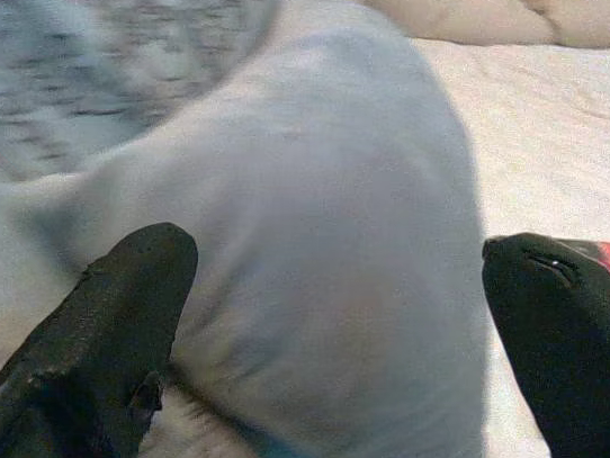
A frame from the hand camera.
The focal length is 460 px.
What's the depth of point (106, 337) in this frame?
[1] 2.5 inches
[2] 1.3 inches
1
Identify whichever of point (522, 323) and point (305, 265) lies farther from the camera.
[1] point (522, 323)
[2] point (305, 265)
2
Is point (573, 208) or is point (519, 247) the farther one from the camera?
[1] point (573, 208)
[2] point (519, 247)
1
